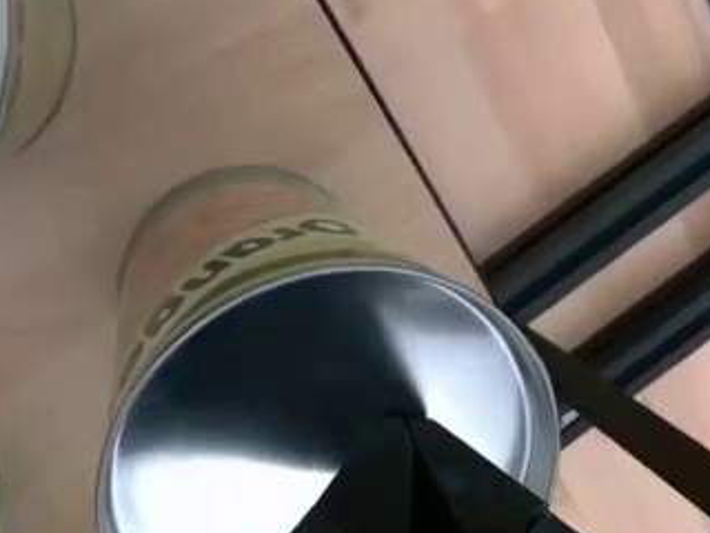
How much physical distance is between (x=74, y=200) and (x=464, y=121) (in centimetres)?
13.9

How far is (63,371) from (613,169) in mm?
212

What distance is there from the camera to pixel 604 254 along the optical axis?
0.273 meters

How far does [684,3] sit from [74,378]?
0.817 feet

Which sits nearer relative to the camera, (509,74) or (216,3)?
(216,3)

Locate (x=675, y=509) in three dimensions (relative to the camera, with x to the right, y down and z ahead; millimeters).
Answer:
(152, 115, 333)

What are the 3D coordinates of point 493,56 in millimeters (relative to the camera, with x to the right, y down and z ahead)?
(48, -73, 258)

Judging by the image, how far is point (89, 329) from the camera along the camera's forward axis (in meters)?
0.190

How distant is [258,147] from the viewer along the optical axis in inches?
7.50

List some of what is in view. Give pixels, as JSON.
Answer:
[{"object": "orange-lettered label", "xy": [229, 267]}]

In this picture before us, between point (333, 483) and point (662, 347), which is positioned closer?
point (333, 483)

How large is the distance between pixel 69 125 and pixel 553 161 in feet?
0.573

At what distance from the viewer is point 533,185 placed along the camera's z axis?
27.4cm

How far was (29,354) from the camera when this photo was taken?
187 millimetres

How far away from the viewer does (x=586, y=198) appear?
282 mm

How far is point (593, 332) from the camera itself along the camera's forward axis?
0.286 metres

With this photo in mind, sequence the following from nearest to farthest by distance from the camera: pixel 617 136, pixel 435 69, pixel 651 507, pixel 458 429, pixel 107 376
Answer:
pixel 458 429 < pixel 107 376 < pixel 435 69 < pixel 617 136 < pixel 651 507

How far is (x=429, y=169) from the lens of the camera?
257mm
